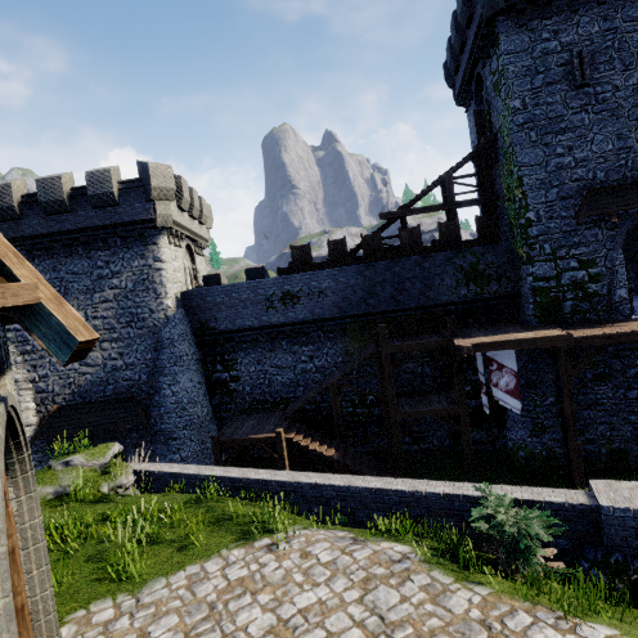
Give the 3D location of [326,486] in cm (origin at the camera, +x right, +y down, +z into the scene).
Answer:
(14, 403, 1017)

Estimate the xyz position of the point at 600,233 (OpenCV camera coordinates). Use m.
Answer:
(11.97, -3.71, 18.16)

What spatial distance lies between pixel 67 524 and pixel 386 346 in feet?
44.0

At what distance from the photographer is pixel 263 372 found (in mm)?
23436

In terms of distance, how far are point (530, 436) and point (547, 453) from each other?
848 millimetres

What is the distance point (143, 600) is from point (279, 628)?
8.10 ft

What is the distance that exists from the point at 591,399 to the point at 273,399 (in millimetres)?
15069

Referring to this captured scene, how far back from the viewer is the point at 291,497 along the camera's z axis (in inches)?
384

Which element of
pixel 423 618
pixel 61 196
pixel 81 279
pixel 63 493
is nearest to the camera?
pixel 423 618

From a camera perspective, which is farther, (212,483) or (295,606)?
(212,483)

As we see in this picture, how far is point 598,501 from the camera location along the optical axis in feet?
26.4

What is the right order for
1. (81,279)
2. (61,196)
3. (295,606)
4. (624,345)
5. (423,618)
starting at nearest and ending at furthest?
1. (423,618)
2. (295,606)
3. (624,345)
4. (61,196)
5. (81,279)

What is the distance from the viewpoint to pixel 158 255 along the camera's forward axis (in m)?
21.3

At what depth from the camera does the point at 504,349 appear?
54.3ft

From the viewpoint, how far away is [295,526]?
8616mm

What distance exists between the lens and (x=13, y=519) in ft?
18.7

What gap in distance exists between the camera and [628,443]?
17.9 metres

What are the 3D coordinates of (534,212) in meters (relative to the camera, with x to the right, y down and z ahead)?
(9.48, -4.75, 18.57)

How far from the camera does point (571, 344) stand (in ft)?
52.7

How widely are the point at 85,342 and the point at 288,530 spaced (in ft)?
24.2

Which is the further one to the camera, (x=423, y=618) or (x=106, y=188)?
(x=106, y=188)

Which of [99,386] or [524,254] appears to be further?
[99,386]

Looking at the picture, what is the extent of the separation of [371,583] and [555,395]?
48.6 feet
